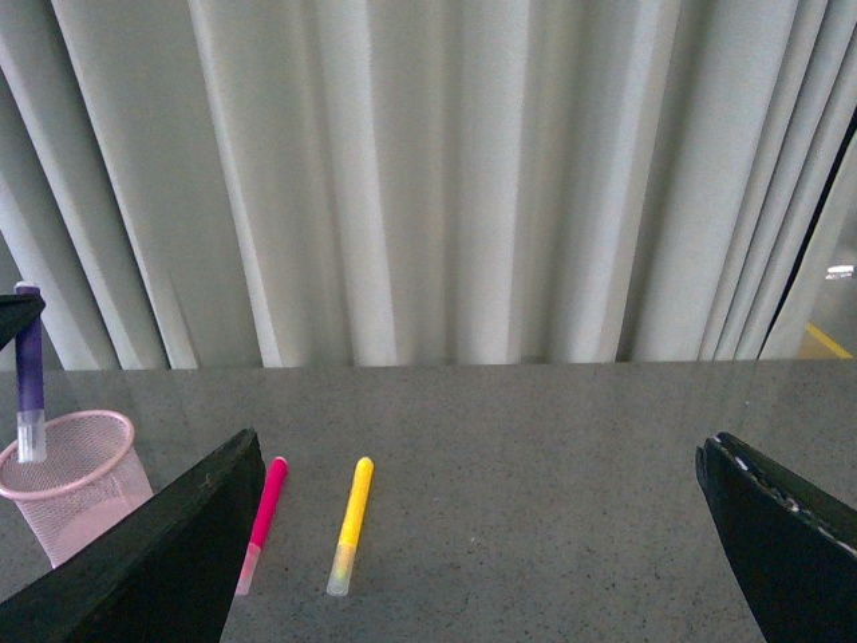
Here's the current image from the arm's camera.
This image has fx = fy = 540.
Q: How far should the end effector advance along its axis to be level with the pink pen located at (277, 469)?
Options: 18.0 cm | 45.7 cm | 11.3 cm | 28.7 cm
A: 28.7 cm
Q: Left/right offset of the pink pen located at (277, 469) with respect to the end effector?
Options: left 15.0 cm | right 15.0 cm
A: left 15.0 cm
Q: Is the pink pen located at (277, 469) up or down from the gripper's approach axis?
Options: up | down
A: down
